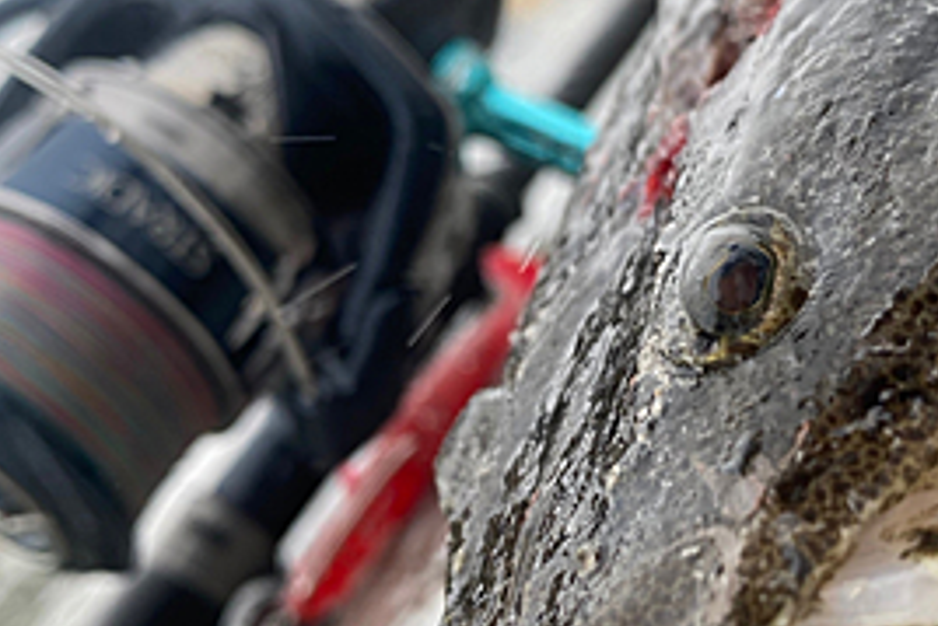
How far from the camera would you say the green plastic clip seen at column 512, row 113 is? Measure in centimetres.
approximately 26.7 centimetres

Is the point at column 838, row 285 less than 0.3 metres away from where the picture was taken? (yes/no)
yes

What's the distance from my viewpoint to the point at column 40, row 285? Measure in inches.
approximately 8.3 inches

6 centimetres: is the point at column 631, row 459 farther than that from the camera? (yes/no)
yes

